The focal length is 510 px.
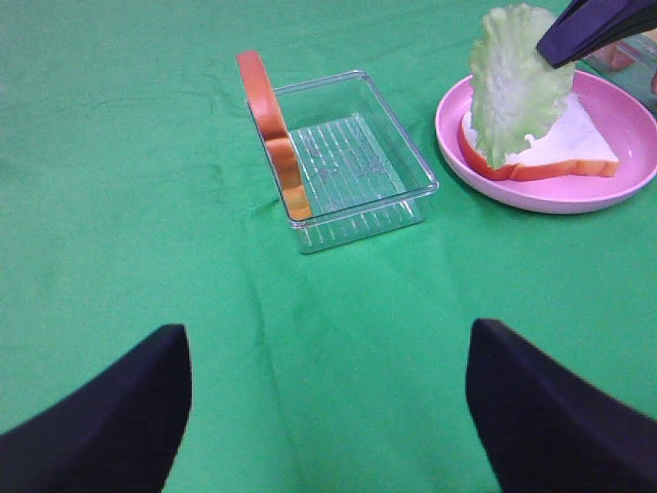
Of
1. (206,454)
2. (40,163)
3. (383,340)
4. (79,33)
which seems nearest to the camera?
(206,454)

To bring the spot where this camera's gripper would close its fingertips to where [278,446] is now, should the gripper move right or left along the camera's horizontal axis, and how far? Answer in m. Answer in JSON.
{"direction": "left", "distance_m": 0.032}

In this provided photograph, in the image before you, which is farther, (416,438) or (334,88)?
(334,88)

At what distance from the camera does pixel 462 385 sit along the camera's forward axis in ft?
1.195

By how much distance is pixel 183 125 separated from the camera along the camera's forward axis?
57.4 cm

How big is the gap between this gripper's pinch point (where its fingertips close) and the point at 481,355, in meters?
0.035

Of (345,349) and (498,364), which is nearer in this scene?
(498,364)

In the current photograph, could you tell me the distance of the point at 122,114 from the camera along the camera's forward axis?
594mm

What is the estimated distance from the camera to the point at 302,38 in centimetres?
68.7

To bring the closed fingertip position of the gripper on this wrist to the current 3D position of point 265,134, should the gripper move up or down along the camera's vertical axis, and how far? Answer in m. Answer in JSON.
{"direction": "up", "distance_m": 0.101}

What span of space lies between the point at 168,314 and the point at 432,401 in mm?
217

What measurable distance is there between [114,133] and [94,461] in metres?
0.555

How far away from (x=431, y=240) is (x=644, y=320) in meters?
0.171

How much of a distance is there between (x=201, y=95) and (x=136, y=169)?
137 millimetres

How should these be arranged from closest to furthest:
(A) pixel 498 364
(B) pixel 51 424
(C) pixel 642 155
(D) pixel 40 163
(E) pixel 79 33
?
(B) pixel 51 424 → (A) pixel 498 364 → (C) pixel 642 155 → (D) pixel 40 163 → (E) pixel 79 33

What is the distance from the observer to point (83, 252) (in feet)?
1.515

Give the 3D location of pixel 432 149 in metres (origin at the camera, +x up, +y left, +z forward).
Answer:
(0.078, -0.111, 0.528)

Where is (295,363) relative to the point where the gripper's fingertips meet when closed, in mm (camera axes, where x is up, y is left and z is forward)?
(-73, 23, 260)

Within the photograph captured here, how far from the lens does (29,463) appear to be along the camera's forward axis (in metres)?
0.066

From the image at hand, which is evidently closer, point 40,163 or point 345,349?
point 345,349

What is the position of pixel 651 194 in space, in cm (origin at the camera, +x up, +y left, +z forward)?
(2.7, -30.1, 47.4)

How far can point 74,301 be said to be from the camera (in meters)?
0.427

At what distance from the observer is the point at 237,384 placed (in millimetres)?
372

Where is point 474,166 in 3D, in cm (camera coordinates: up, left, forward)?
(5.5, -14.3, 49.0)

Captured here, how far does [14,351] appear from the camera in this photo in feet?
1.309

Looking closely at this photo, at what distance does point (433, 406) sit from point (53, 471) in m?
0.326

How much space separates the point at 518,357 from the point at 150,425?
7.1cm
